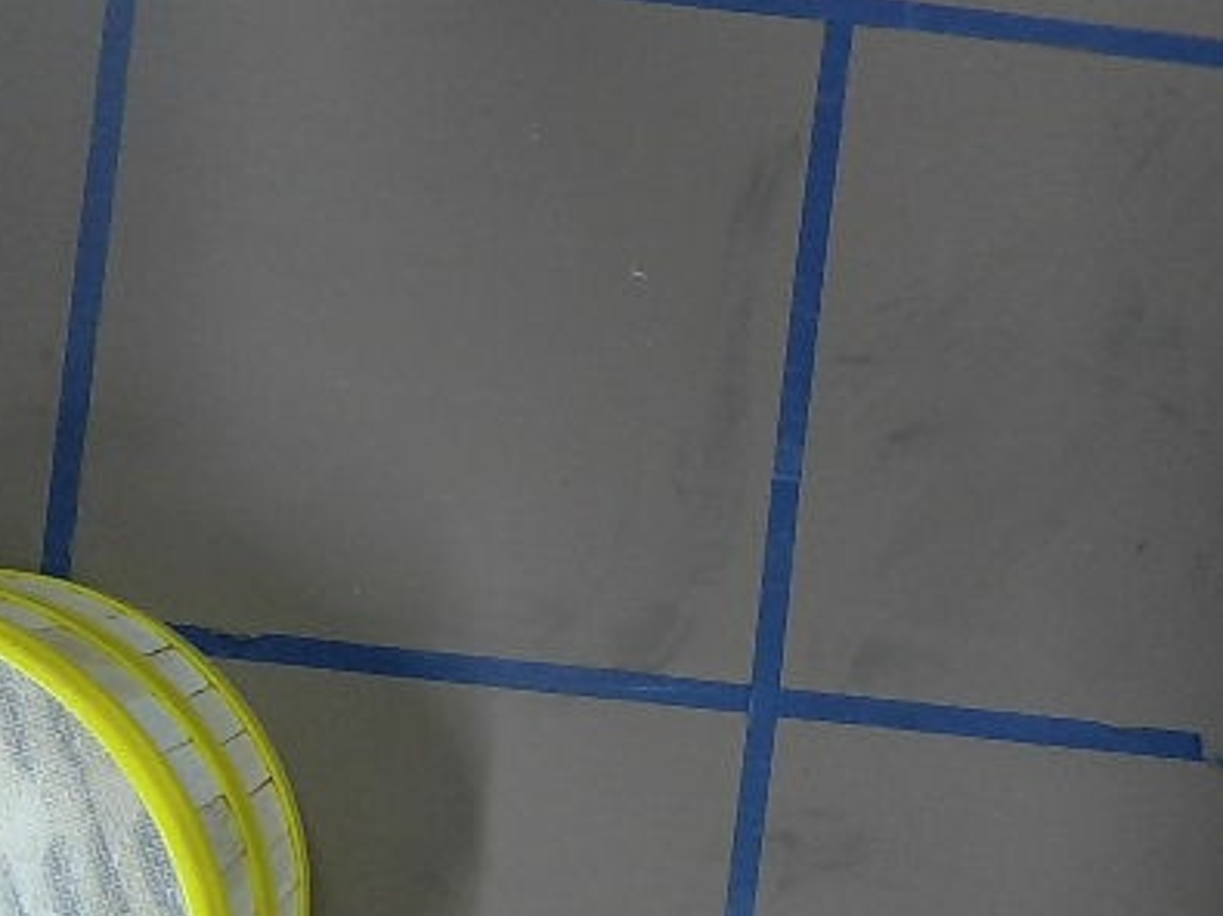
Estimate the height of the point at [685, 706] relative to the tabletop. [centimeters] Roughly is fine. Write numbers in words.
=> zero centimetres
